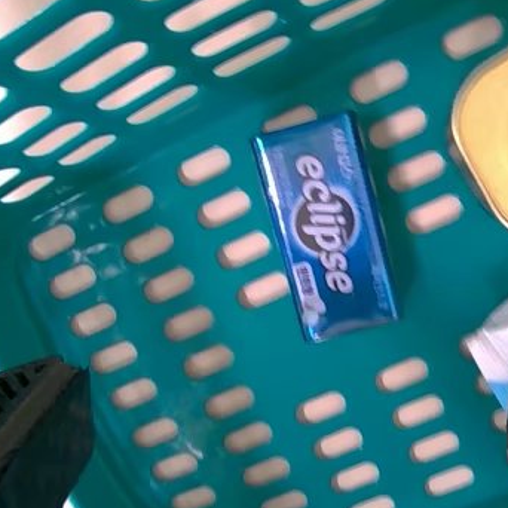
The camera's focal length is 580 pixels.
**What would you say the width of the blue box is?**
The breadth of the blue box is about 37mm.

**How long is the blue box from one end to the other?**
The longest measurement of the blue box is around 76mm.

